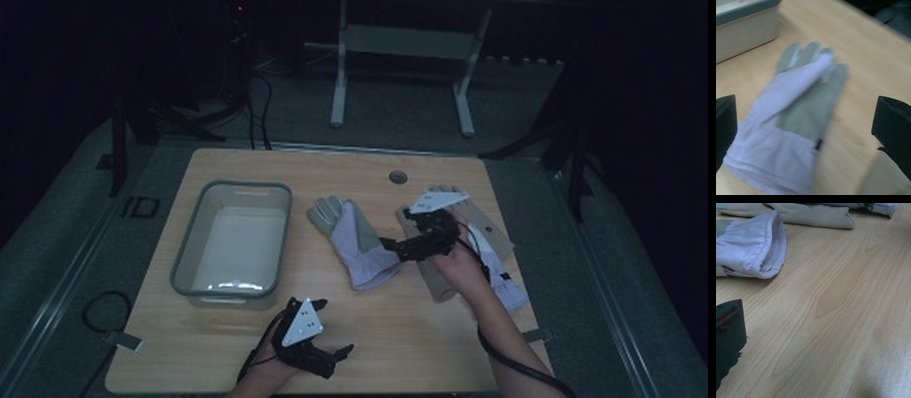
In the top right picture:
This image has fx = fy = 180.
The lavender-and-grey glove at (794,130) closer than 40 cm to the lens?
Yes
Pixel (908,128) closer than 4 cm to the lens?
No
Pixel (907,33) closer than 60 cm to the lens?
No
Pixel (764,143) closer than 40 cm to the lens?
Yes
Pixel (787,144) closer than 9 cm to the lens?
No
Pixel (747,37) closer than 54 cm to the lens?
Yes
